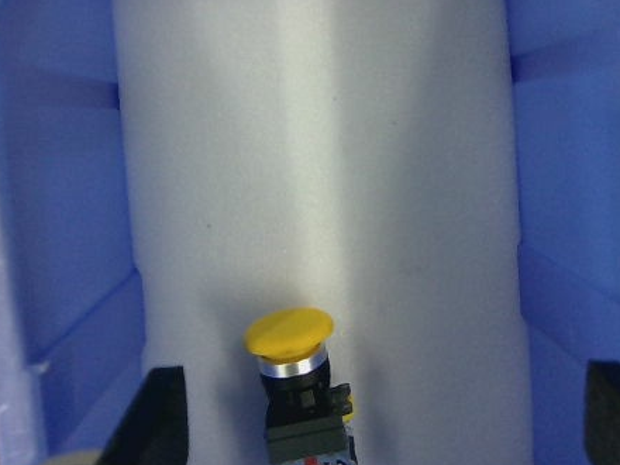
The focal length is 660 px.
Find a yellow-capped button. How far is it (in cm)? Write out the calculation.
Location: (282, 337)
Endpoints: (245, 344), (333, 327)
Span in the image = √((333 − 245)² + (344 − 327)²) = 90 px
Real span ≈ 3.7 cm
Distance from the camera = focal length × real span / span in the image = 660 × 3.7 / 90 = 27.1 cm
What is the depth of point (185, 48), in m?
0.287
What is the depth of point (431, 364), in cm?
29.4
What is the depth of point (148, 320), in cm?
28.9
